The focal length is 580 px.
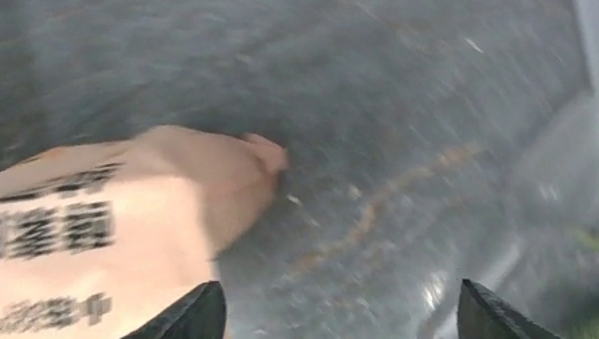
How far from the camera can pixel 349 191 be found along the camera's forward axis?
45.1 cm

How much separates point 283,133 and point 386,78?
9.1cm

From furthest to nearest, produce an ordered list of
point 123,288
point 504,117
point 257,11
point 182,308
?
1. point 257,11
2. point 504,117
3. point 123,288
4. point 182,308

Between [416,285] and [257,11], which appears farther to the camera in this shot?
[257,11]

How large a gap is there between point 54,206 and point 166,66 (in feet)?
0.73

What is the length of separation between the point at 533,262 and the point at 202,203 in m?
0.28

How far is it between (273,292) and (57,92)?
0.795ft

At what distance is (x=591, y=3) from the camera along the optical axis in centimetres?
42.8

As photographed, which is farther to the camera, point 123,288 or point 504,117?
point 504,117

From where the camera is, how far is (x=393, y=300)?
1.439ft

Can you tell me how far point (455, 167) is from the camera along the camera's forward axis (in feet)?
1.44

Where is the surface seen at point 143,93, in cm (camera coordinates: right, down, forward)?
(-12.4, -6.0, 48.6)

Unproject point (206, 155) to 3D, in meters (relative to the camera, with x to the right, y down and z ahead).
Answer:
(-0.045, -0.006, 0.290)

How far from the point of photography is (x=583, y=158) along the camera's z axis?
42.2 cm

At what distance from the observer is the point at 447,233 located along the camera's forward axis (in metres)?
0.43

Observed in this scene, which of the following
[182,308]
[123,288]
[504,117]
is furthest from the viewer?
[504,117]

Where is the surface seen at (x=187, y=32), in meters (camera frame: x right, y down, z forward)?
(-0.087, -0.108, 0.483)

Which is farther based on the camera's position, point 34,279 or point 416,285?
point 416,285

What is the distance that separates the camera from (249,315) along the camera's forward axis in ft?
1.50

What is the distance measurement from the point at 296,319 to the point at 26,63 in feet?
1.00

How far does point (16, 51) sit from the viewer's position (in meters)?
0.51

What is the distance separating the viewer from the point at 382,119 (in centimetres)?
45.0

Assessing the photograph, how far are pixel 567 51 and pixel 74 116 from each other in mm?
392
